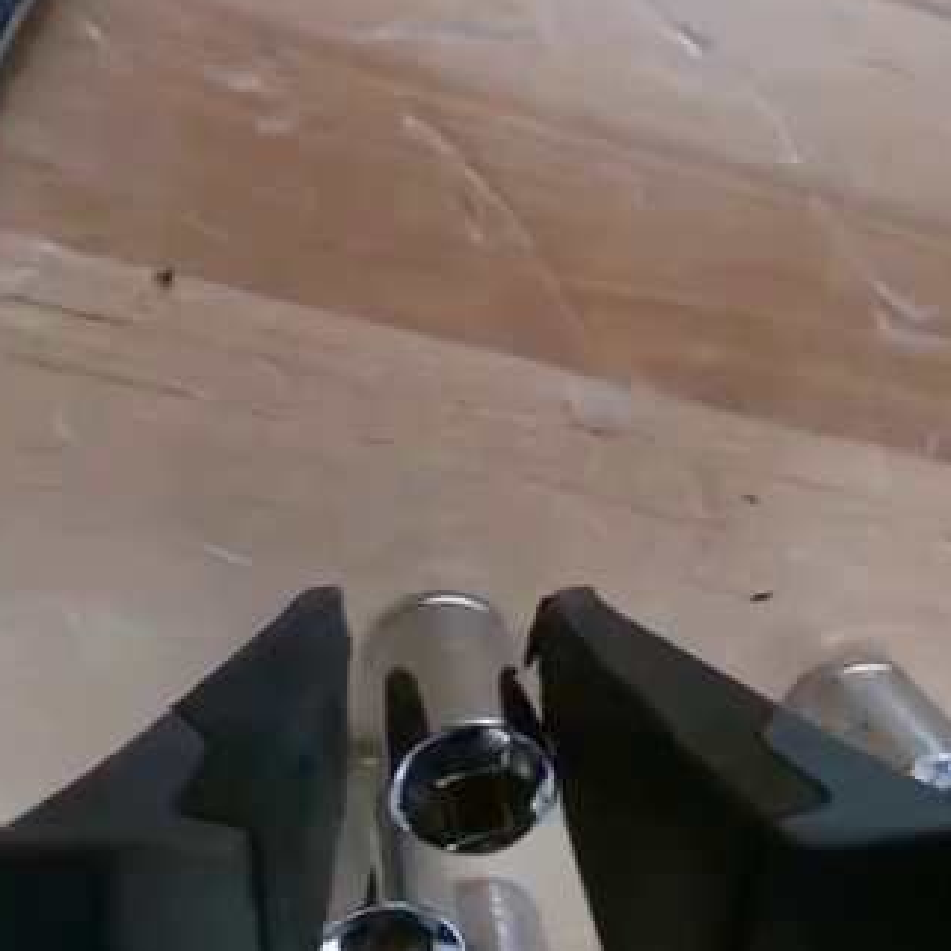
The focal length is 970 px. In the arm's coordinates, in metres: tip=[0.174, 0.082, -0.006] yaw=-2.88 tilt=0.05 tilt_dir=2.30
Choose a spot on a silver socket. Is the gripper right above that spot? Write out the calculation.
Silver socket: pixel (439, 733)
Going straight down, the gripper lands at: (455, 627)
Offset right in the image ≈ -0.003 m
Offset up in the image ≈ -0.002 m
Image right, in the arm's axes = (cos(yaw), sin(yaw)) = (cos(-2.88), sin(-2.88)) = (-0.966, -0.259)
Image up, in the arm's axes = (-sin(yaw), cos(yaw)) = (0.259, -0.966)
Move = offset right · image right + offset up · image up = -0.003 · (-0.966, -0.259) + (-0.002) · (0.259, -0.966) = (0.002, 0.003) m
Goal = tip + move = (0.174, 0.082) + (0.002, 0.003) = (0.176, 0.085) m
Distance to move = √(0.002² + 0.003²) = 0.004 m
Lined up (within 0.02 m)? 0.004 < 0.02, so yes
